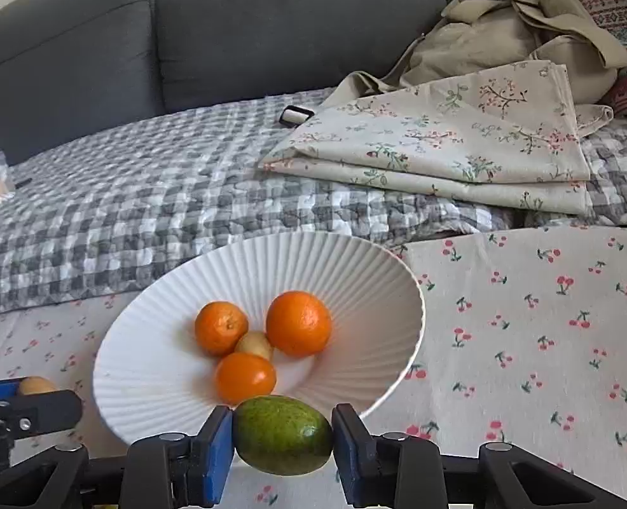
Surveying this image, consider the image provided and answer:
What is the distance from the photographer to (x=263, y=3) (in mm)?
790

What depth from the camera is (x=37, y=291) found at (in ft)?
1.45

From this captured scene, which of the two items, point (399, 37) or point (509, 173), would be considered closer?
point (509, 173)

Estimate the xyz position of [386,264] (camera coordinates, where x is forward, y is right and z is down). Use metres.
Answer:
(0.322, 0.049, 0.006)

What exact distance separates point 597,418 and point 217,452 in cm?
21.8

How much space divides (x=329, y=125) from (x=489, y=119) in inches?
6.94

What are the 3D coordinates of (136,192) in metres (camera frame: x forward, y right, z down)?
(0.487, -0.190, -0.070)

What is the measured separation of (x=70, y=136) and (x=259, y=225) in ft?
2.34

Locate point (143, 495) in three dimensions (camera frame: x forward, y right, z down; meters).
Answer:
(0.067, -0.028, 0.039)

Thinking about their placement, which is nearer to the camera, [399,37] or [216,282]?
[216,282]

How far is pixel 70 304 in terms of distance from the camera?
1.430 ft

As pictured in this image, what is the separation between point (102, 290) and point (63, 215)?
4.92 inches

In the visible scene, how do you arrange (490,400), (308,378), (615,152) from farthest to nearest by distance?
1. (615,152)
2. (308,378)
3. (490,400)

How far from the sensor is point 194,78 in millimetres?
856

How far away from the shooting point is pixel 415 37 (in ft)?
2.46

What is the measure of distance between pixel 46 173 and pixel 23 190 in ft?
0.34

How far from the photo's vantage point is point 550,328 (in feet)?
0.93

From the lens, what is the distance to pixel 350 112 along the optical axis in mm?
564

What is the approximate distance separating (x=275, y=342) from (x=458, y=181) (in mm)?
222

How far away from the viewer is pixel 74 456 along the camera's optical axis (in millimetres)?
79

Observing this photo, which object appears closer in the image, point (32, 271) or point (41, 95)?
point (32, 271)

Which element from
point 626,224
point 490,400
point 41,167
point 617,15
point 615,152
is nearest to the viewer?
point 490,400

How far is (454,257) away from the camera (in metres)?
0.35
